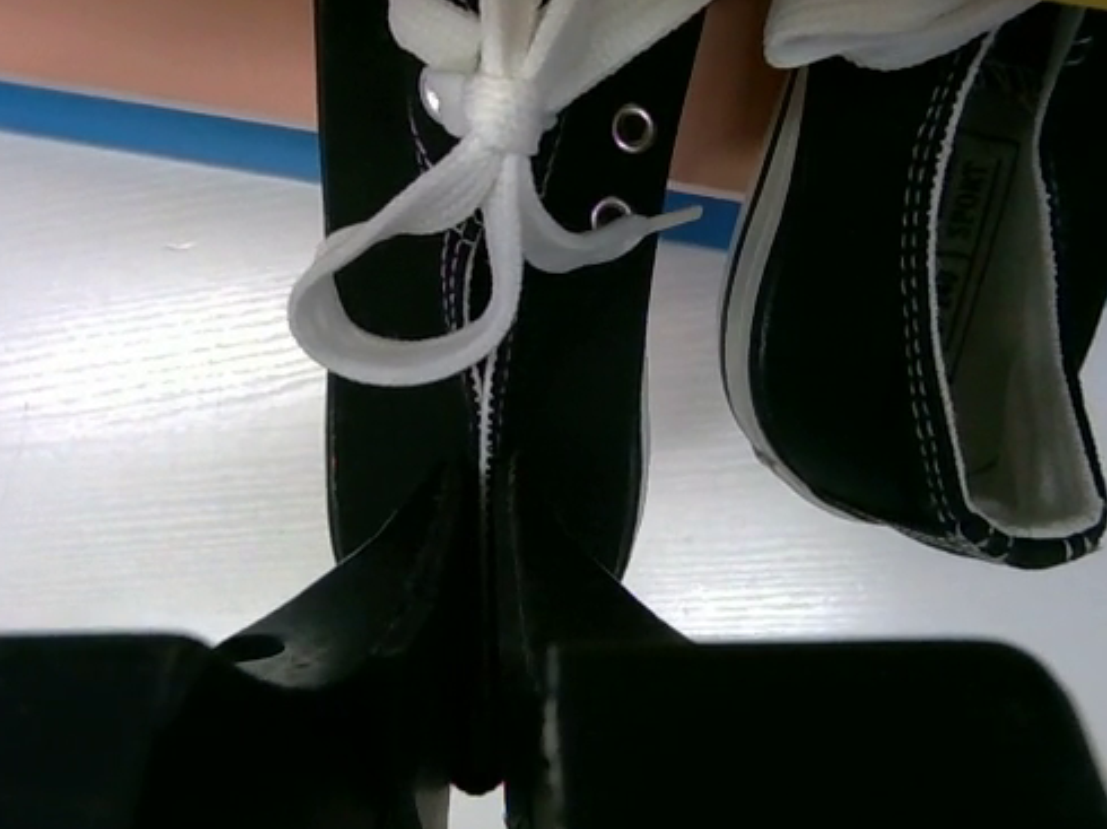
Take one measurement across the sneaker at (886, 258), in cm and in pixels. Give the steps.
True size ≈ 6.4 cm
Endpoints: (736, 232), (1103, 296)
Size in pixels = √((1103 − 736)² + (296 − 232)²) = 373 px
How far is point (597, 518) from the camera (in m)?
0.16
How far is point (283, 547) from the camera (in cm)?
34.6
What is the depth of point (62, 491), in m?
0.35
